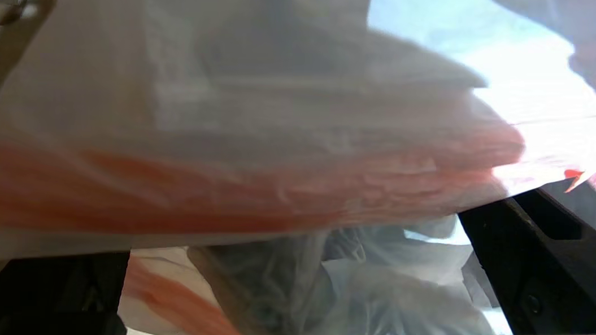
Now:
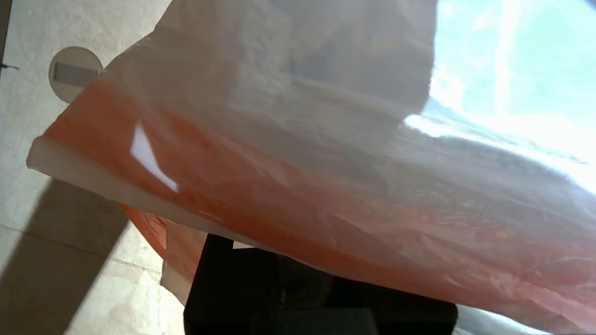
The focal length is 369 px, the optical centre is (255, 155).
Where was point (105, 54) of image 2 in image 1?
out of view
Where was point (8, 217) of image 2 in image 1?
out of view
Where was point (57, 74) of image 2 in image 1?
out of view
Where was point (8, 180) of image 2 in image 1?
out of view
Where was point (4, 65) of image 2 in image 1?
out of view
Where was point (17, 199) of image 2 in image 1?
out of view
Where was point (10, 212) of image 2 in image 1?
out of view
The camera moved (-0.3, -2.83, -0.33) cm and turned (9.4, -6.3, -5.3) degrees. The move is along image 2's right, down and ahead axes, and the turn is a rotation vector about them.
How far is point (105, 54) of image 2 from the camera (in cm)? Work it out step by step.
Same point in image 1: out of view, so can't triangulate
Depth ≈ 36.5 cm
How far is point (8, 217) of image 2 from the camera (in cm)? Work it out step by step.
Same point in image 1: out of view, so can't triangulate
Depth ≈ 40.2 cm
